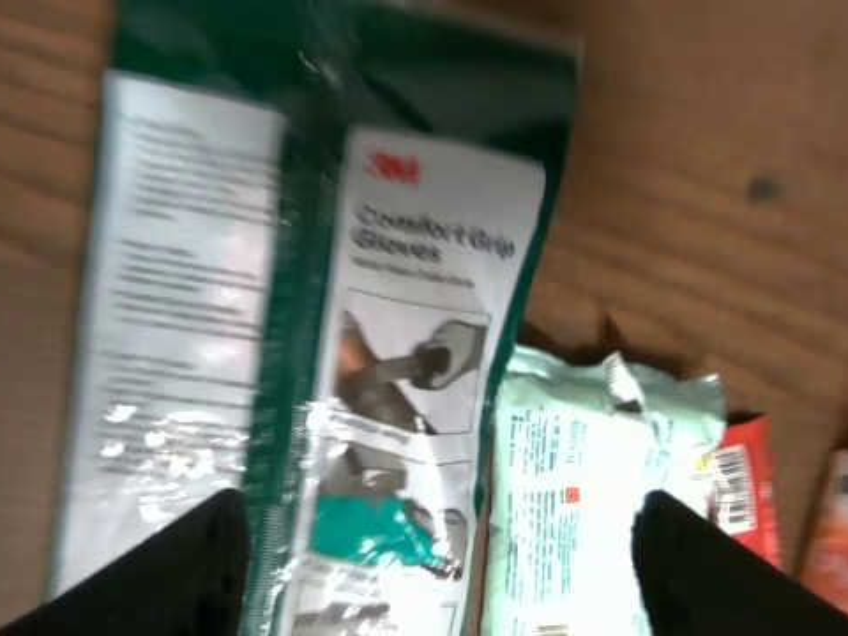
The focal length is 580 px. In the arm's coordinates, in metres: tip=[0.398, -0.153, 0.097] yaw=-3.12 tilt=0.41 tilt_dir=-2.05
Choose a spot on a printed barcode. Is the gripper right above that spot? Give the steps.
Printed barcode: at (734, 467)
Spot straight below the gripper: (377, 403)
Offset right in the picture ~ 0.135 m
Offset up in the picture ~ -0.033 m
Picture right, in the arm's axes = (cos(yaw), sin(yaw)) = (cos(-3.12), sin(-3.12)) = (-1.000, -0.022)
Picture up, in the arm's axes = (-sin(yaw), cos(yaw)) = (0.022, -1.000)
Move = offset right * picture right + offset up * picture up = 0.135 * (-1.000, -0.022) + (-0.033) * (0.022, -1.000) = (-0.136, 0.030) m
New position = tip + move = (0.398, -0.153) + (-0.136, 0.030) = (0.262, -0.123) m
Length of the move = sqrt((-0.136)**2 + 0.030**2) = 0.139 m
Lined up (within 0.02 m)? 0.139 >= 0.02, so no
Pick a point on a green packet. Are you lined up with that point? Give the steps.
Green packet: at (336, 131)
Spot straight below the gripper: (377, 403)
Offset right in the picture ~ -0.011 m
Offset up in the picture ~ 0.080 m
Picture right, in the arm's axes = (cos(yaw), sin(yaw)) = (cos(-3.12), sin(-3.12)) = (-1.000, -0.022)
Picture up, in the arm's axes = (-sin(yaw), cos(yaw)) = (0.022, -1.000)
Move = offset right * picture right + offset up * picture up = -0.011 * (-1.000, -0.022) + 0.080 * (0.022, -1.000) = (0.013, -0.080) m
New position = tip + move = (0.398, -0.153) + (0.013, -0.080) = (0.411, -0.233) m
Length of the move = sqrt(0.013**2 + (-0.080)**2) = 0.081 m
Lined up (within 0.02 m)? 0.081 >= 0.02, so no
